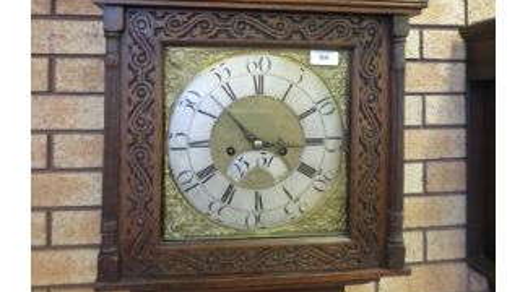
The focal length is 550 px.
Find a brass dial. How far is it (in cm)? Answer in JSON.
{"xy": [255, 141], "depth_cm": 90.1}
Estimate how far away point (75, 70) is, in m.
1.081
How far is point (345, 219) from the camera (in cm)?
92.4
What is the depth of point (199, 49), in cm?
89.6
